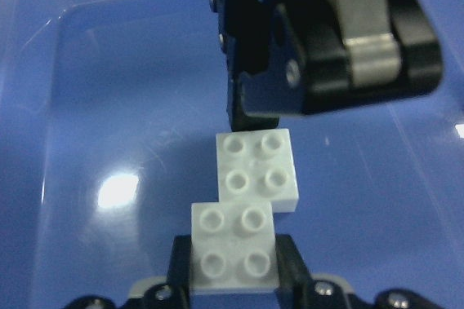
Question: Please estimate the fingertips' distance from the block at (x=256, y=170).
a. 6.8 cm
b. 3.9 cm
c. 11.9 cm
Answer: b

